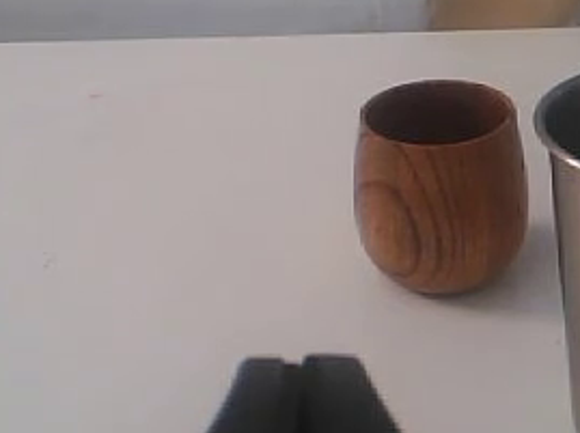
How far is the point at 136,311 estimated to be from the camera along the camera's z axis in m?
0.46

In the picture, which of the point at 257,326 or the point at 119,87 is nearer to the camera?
the point at 257,326

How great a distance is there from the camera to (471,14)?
74.6 centimetres

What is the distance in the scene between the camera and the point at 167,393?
41.2cm

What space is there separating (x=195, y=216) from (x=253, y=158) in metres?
0.07

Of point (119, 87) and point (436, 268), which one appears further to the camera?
point (119, 87)

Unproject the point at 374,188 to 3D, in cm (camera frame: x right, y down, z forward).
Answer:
(3.3, -1.1, 41.9)

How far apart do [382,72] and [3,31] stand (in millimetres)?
307

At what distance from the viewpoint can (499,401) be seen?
394 millimetres

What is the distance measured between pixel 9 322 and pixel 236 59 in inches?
11.71

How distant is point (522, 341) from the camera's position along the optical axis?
0.42m

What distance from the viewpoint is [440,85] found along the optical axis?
439 mm

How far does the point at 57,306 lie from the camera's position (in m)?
0.47

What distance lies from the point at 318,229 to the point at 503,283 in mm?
94

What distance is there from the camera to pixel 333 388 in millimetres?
107

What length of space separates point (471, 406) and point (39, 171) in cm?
29.0

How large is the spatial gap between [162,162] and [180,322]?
0.15 metres

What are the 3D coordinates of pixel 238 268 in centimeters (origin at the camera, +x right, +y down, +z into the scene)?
(-2.3, 2.3, 48.1)

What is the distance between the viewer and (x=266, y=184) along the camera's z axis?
548 mm

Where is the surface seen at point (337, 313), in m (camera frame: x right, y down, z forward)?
(0.020, 0.040, 0.447)
